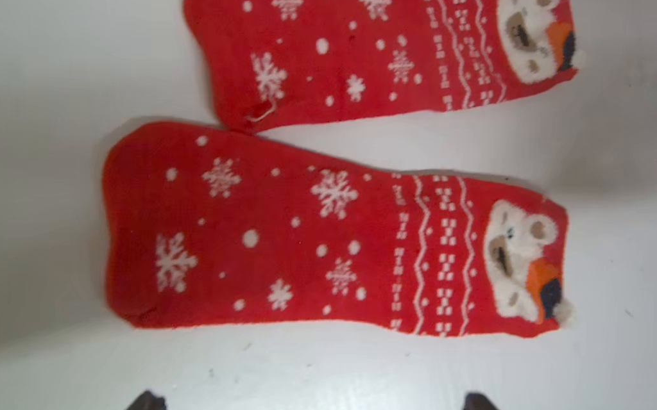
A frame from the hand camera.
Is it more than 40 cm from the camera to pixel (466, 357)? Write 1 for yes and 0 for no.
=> 0
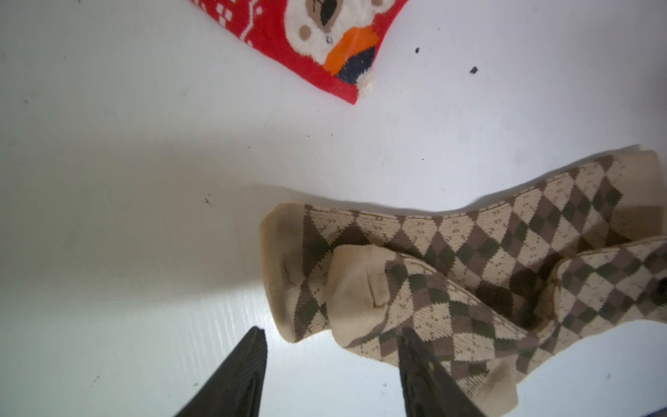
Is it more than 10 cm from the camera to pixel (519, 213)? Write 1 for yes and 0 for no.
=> 1
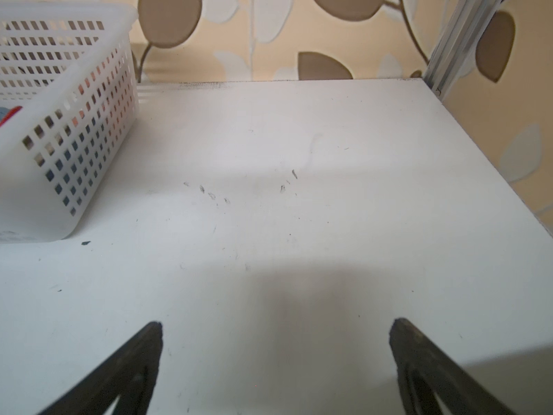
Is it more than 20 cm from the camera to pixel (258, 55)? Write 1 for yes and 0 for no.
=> 1
